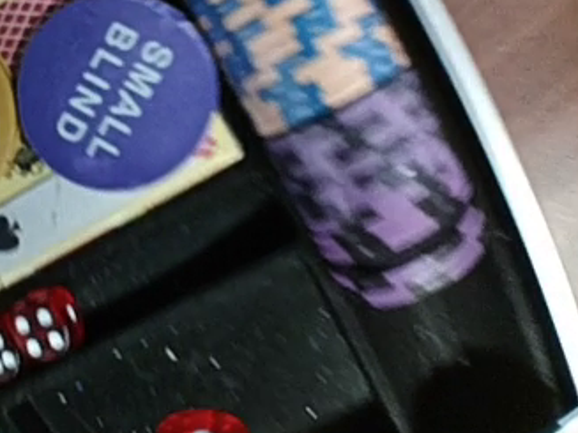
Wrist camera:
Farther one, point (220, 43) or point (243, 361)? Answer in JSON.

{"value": "point (243, 361)"}

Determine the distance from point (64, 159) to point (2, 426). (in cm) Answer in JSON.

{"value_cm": 8.3}

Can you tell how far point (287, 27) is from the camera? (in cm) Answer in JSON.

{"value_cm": 11.6}

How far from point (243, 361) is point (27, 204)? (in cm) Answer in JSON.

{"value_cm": 7.6}

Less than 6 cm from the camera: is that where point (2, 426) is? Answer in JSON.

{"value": false}

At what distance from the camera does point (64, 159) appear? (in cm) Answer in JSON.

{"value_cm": 12.8}

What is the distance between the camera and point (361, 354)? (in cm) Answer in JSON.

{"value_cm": 15.8}

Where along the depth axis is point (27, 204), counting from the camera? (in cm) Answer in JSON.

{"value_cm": 13.2}

